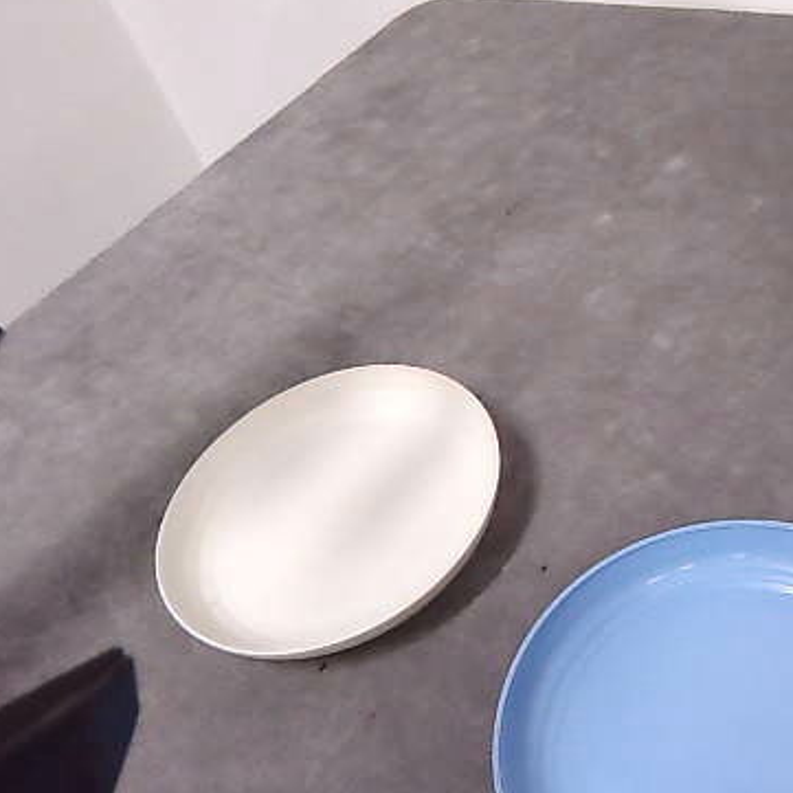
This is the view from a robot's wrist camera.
Prompt: How far do I shift left or right to line up with the blue plate located at [745, 741]? Give it in millimetres. Format: JSON Count right as positive.
Response: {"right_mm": 101}

Prompt: in my own camera frame should I move up or down so I'm pointing straight at the blue plate located at [745, 741]
Format: JSON
Response: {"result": "down"}

Prompt: How far is the blue plate located at [745, 741] from where the picture was taken? Give it in millimetres. Format: JSON
Response: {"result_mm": 407}

